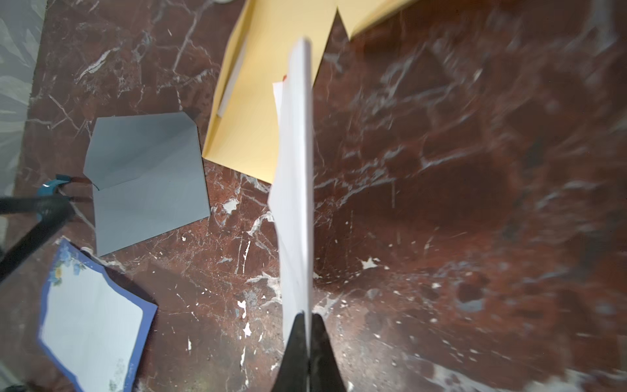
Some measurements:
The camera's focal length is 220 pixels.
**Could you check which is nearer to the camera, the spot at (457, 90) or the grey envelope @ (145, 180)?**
The spot at (457, 90) is nearer the lens.

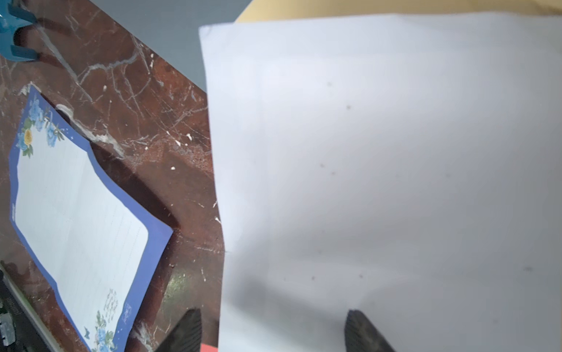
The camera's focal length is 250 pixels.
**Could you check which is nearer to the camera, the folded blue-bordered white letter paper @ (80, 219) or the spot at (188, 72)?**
The spot at (188, 72) is nearer the lens.

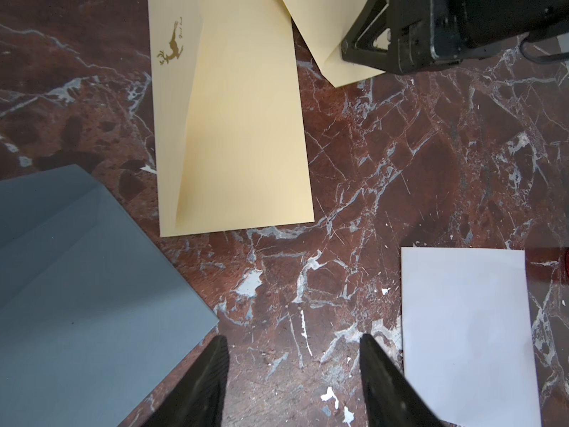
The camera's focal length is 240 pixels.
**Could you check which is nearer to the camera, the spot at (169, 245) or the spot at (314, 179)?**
The spot at (169, 245) is nearer the lens.

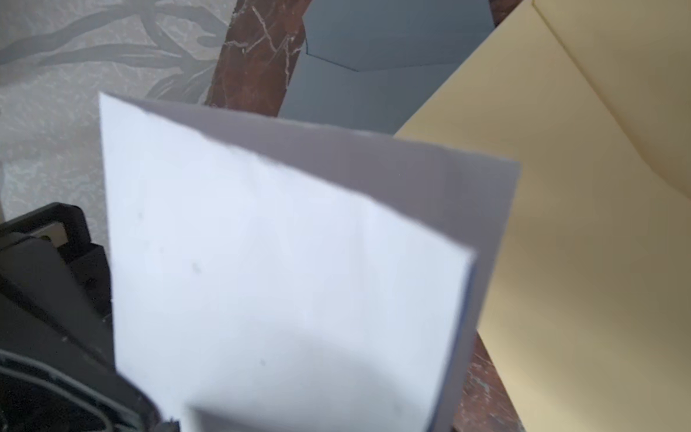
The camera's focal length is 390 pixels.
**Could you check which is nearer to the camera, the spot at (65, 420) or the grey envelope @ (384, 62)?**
The spot at (65, 420) is nearer the lens.

